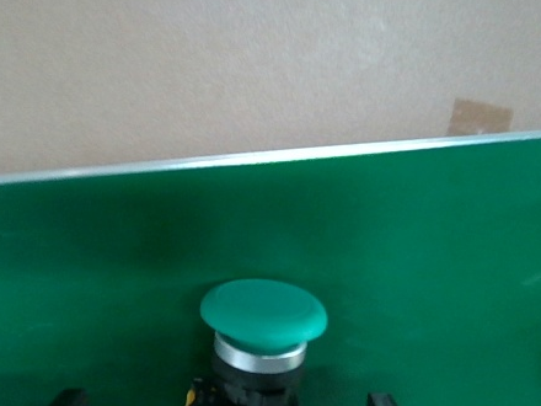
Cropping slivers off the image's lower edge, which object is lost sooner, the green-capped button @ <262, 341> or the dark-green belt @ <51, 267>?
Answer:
The green-capped button.
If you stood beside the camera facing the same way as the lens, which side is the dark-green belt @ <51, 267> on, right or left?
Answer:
Left.
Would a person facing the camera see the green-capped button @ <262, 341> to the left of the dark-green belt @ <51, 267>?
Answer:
Yes.
